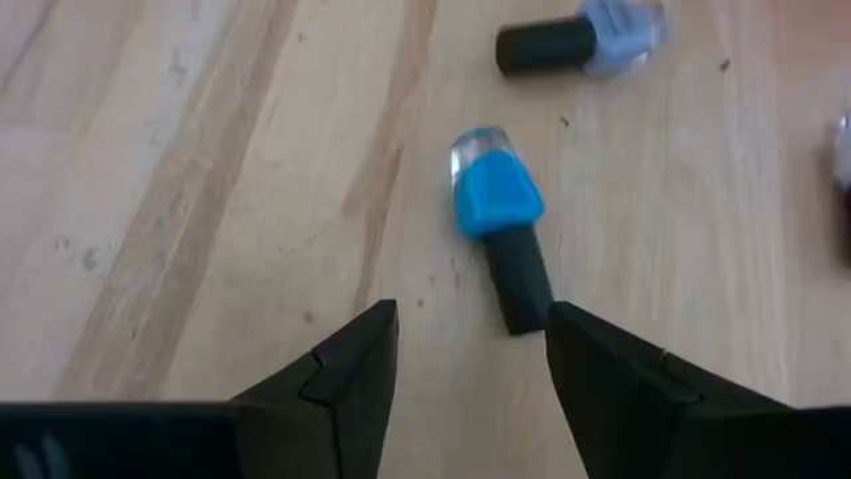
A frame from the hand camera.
Measured across, the dark cap comes to 0.6 in.
When the pale blue bottle and the dark cap are compared by camera distance, the farther is the pale blue bottle.
Measured end to end, the dark cap is approximately 1.2 in.
